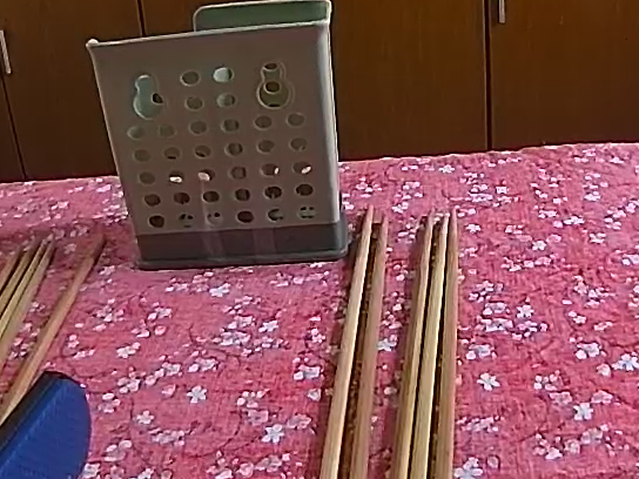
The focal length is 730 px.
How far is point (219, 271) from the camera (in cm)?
42.0
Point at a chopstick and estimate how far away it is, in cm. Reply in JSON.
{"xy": [364, 242], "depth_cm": 42.9}
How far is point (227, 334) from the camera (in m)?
0.357
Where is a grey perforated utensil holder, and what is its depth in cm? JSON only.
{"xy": [220, 115], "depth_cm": 38.4}
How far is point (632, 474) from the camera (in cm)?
25.4
